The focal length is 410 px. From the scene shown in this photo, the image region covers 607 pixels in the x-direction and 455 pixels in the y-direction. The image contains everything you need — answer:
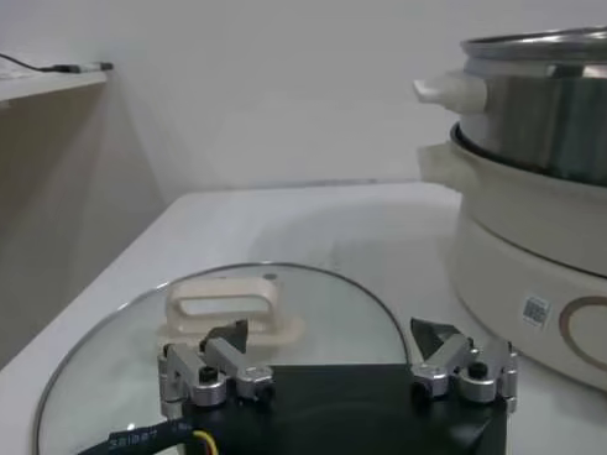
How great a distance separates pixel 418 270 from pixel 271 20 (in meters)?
0.426

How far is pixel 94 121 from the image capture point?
69.8 cm

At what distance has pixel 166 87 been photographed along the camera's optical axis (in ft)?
2.166

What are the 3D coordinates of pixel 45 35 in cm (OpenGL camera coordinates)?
(-41.2, 30.6, -64.9)

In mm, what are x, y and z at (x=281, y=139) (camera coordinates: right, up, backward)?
(-36, 145, -673)

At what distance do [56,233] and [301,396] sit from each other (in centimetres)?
81.3

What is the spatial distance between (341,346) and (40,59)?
2.237ft

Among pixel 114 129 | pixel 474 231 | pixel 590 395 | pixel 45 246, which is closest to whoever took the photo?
pixel 590 395

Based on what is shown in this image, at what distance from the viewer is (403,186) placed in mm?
658

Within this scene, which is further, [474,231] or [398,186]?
[398,186]

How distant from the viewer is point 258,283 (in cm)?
30.3

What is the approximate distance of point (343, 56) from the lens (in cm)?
61.0

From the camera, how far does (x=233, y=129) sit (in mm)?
676

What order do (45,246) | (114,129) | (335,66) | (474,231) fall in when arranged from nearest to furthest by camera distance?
(474,231) < (335,66) < (114,129) < (45,246)

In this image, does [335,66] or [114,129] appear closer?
[335,66]

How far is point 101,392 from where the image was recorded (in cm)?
31.0

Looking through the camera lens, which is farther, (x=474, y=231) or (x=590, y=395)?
(x=474, y=231)

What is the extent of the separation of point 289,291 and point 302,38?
39.8 centimetres

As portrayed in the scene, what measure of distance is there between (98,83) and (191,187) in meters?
0.222

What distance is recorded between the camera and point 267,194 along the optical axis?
0.676 m

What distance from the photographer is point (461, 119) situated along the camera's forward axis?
32.9 cm

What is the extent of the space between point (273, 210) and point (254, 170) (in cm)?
12.2

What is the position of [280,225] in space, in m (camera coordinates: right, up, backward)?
(-0.032, 0.002, -0.559)
